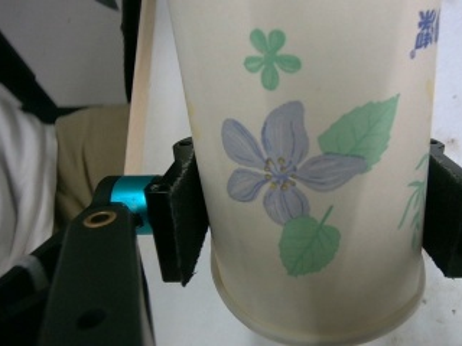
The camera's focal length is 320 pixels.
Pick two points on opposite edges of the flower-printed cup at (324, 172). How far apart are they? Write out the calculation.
Actual span ≈ 5.7 cm
Opposite edges: (201, 172), (426, 172)
Span in the image = 426 − 201 = 225 px
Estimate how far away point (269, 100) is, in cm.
6.2
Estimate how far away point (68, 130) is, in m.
0.311
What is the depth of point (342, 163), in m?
0.066
